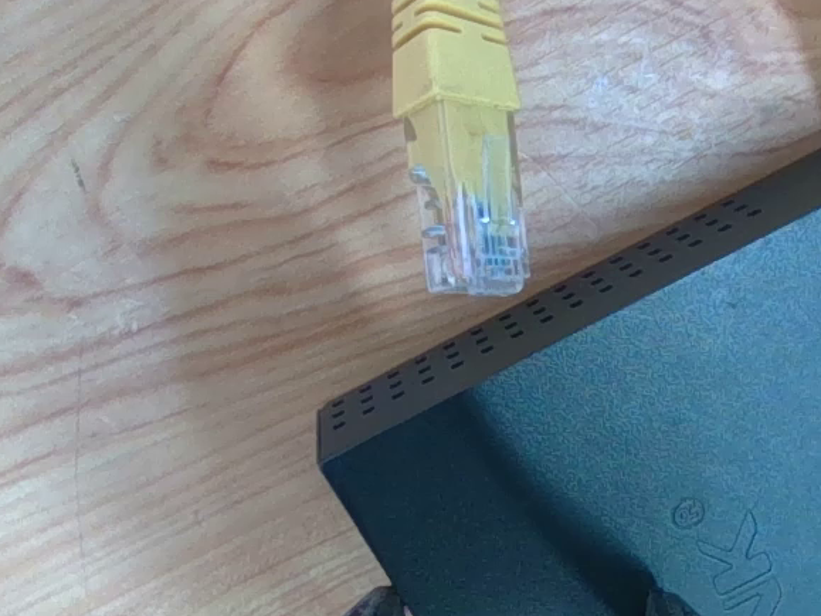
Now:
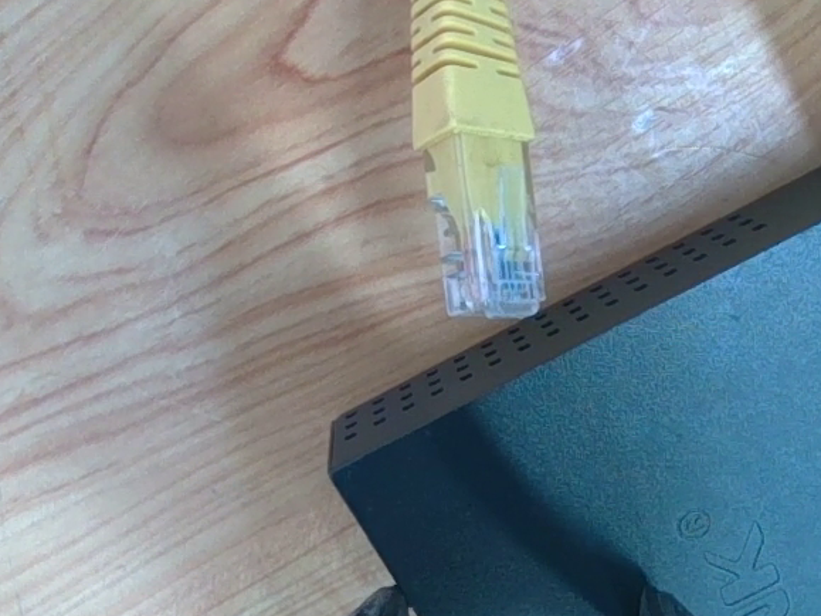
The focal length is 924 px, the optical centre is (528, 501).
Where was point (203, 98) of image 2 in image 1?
[346, 36]
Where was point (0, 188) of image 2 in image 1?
[125, 106]
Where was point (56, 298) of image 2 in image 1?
[166, 227]
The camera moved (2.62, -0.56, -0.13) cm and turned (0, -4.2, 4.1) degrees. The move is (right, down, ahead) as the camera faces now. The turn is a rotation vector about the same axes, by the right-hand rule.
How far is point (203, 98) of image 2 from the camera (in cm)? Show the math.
Match in image 1: (346, 36)
Lens distortion: small
Without the rotation = (346, 36) rotated by (0, 4.2, -4.1) degrees = (383, 54)
Disparity in x = 383 − 203 = 180 px
Pixels from centre = 383 − 528 = -145 px
Depth = (focal length × move right − pixels from centre × move ahead) / disparity = (924 × 2.62 − (-145) × (-0.13)) / 180 = (2420.88 − 18.85) / 180 = 2402.03 / 180 = 13.3 cm
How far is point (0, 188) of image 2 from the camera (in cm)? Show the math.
Match in image 1: (125, 106)
Lens distortion: small
Without the rotation = (125, 106) rotated by (0, 4.2, -4.1) degrees = (177, 144)
Disparity in x = 177 − 0 = 177 px
Pixels from centre = 177 − 528 = -351 px
Depth = (focal length × move right − pixels from centre × move ahead) / disparity = (924 × 2.62 − (-351) × (-0.13)) / 177 = (2420.88 − 45.63) / 177 = 2375.25 / 177 = 13.4 cm
